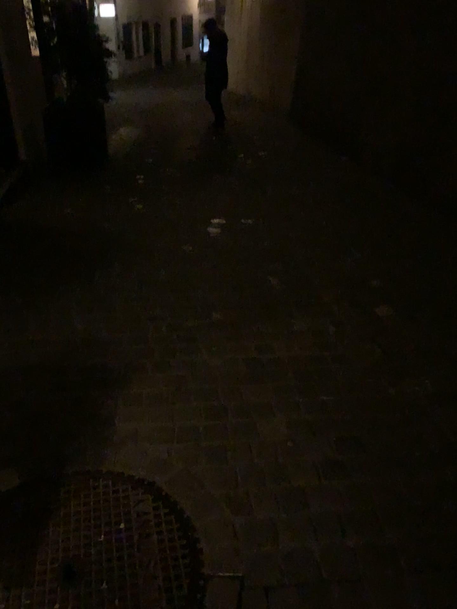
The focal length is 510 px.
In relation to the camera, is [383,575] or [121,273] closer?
[383,575]

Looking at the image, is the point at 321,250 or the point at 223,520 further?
the point at 321,250

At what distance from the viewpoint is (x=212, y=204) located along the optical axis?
14.5 ft

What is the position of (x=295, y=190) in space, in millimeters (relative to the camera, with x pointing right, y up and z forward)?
(633, 1009, 4738)

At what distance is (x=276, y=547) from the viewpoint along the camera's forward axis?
4.82 ft

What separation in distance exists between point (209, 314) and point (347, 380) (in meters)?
0.83

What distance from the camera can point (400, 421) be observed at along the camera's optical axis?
1973 millimetres

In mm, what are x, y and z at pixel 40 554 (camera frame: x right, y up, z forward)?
(-527, -722, 1424)

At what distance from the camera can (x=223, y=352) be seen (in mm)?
2357

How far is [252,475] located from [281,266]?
180 centimetres

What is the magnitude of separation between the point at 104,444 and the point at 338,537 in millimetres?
846

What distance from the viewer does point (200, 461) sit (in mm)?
1752

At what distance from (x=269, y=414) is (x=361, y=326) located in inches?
34.9

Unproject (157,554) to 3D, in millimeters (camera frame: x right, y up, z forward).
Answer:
(-201, -731, 1441)

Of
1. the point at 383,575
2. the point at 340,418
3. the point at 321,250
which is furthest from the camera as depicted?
the point at 321,250

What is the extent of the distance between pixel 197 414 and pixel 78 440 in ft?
1.47

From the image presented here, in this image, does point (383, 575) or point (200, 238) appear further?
point (200, 238)

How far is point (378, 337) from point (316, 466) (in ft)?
3.16

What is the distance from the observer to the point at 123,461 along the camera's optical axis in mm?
1740

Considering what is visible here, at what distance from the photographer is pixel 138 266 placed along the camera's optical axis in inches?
126

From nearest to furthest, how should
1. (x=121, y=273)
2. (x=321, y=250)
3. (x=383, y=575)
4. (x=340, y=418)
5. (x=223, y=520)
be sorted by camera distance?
(x=383, y=575), (x=223, y=520), (x=340, y=418), (x=121, y=273), (x=321, y=250)

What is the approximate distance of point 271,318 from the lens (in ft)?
8.72

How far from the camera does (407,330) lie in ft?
8.41
